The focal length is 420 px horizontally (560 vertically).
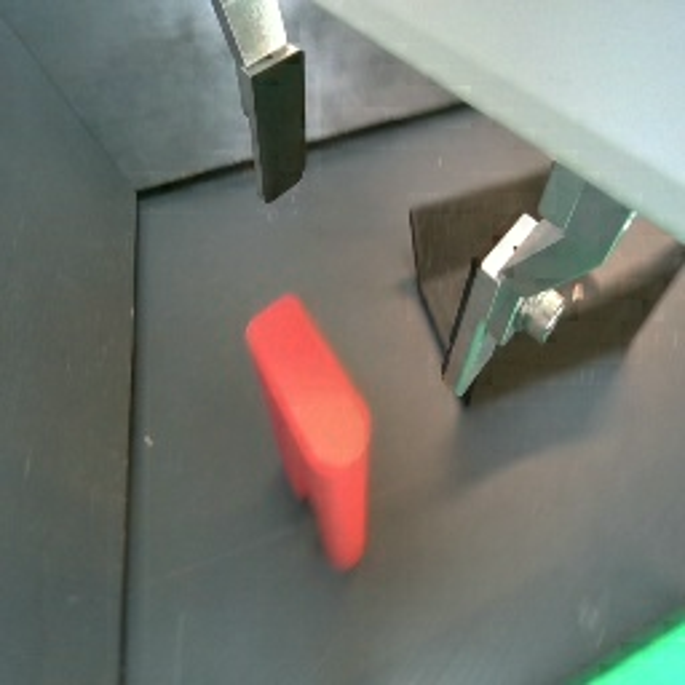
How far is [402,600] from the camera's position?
0.712ft

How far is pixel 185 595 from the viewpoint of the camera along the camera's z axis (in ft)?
0.732

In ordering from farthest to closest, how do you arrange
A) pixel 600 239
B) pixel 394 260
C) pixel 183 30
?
pixel 183 30 > pixel 394 260 > pixel 600 239

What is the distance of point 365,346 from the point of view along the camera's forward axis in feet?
0.947

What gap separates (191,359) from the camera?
0.955 feet

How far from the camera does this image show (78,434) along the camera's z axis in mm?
236

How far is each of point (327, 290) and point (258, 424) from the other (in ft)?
0.305

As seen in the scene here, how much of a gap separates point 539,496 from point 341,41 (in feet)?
1.047

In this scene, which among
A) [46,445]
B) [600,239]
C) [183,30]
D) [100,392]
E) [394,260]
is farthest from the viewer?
[183,30]

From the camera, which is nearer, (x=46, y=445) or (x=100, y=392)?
(x=46, y=445)

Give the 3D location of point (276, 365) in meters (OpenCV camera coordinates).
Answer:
(-0.022, 0.006, 0.164)

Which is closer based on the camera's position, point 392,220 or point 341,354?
point 341,354

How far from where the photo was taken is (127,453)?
0.830 ft

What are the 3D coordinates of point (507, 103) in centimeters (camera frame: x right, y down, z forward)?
(2.8, -2.9, 6.7)

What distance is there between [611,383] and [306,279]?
0.213m

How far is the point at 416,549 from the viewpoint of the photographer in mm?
228

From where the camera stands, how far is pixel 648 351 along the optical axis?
0.903 ft

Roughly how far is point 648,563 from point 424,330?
158mm

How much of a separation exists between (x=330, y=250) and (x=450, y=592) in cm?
20.1

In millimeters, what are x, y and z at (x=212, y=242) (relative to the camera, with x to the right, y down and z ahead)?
(-99, -63, 341)

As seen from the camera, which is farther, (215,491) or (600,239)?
(215,491)

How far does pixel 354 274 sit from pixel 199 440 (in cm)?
14.3

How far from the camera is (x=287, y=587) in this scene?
0.223 meters
